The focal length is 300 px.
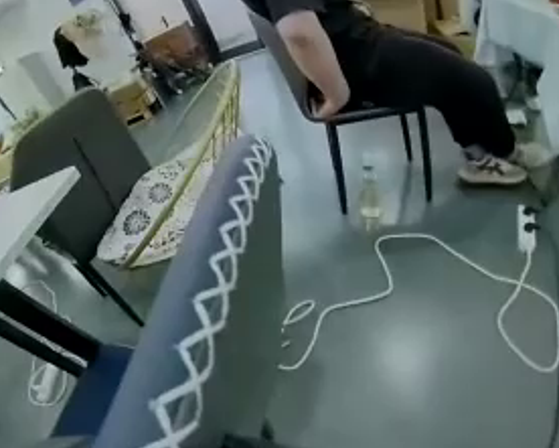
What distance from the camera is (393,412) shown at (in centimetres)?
73.9

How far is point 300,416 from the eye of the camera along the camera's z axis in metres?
0.758

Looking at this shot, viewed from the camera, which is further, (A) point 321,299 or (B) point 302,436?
(A) point 321,299

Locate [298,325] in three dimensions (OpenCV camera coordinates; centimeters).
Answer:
(7.2, 31.8, 97.5)

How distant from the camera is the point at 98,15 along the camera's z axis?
328.0cm

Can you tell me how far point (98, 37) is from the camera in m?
3.456

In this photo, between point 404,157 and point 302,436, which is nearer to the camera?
point 302,436

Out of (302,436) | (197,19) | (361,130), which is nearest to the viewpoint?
(302,436)

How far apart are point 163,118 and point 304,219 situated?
257.0cm

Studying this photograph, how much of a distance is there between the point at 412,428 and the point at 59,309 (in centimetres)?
158.7

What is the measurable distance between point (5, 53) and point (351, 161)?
563.8 centimetres

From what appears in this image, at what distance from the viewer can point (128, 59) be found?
3.711 m

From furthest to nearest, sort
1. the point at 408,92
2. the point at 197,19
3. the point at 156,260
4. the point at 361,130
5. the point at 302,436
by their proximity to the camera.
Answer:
1. the point at 197,19
2. the point at 361,130
3. the point at 408,92
4. the point at 302,436
5. the point at 156,260

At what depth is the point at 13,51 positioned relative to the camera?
11.537 feet

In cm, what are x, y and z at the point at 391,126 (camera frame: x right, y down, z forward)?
(64.4, -54.6, 181.6)

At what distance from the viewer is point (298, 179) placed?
162.1 cm

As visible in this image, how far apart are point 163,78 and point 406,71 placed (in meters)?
3.503

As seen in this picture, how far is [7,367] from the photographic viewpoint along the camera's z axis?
38.20 inches

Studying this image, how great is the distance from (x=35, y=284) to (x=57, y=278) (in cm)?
21.5

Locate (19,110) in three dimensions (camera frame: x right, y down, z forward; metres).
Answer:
(-4.041, -2.173, 3.789)

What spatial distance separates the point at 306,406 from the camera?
0.778 meters

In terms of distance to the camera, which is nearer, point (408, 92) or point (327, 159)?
point (408, 92)

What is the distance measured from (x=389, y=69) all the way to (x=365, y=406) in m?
0.962
